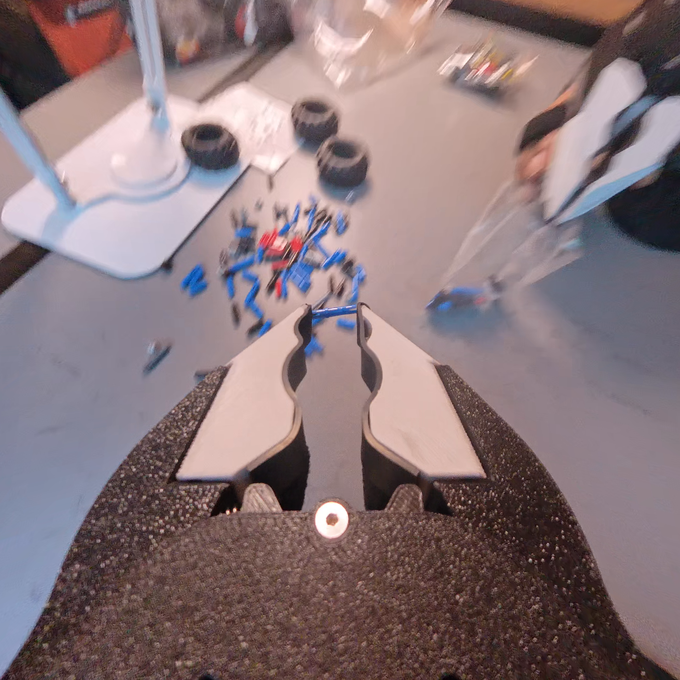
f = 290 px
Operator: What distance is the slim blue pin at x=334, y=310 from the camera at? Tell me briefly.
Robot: Its depth is about 15.4 cm.
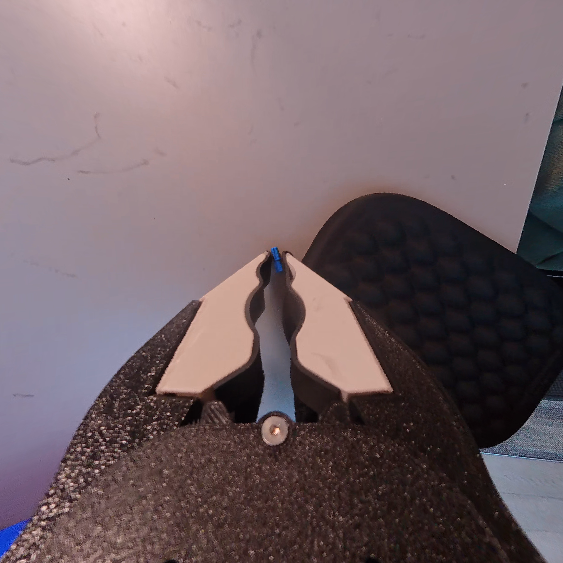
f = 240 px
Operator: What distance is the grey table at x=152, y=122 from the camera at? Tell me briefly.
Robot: Its depth is about 14.1 cm.
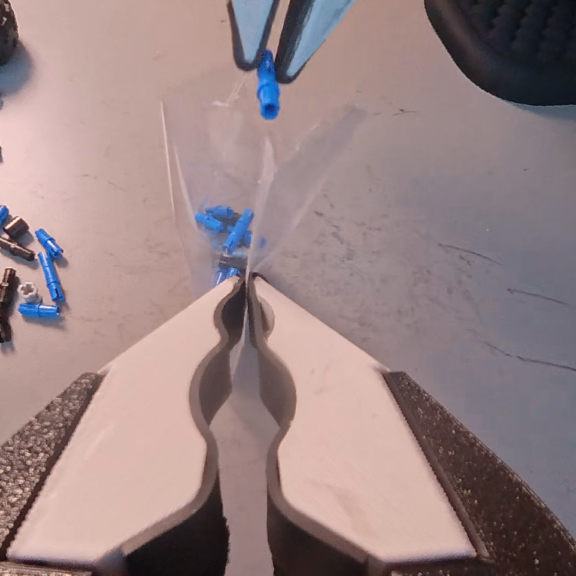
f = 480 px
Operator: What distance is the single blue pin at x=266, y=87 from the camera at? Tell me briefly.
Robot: Its depth is about 13.1 cm.
